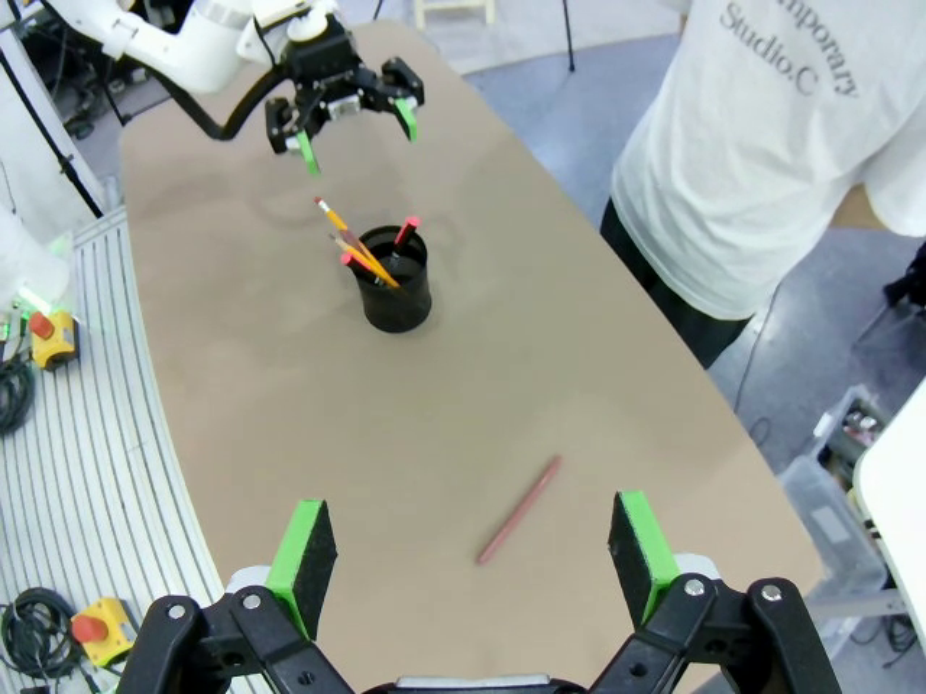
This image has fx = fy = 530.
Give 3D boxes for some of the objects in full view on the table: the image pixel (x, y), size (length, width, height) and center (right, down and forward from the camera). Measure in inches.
1. black pencil cup: [405, 307], [3.5, 3.0, 3.6], [-3.0, -2.8, 23.1] in

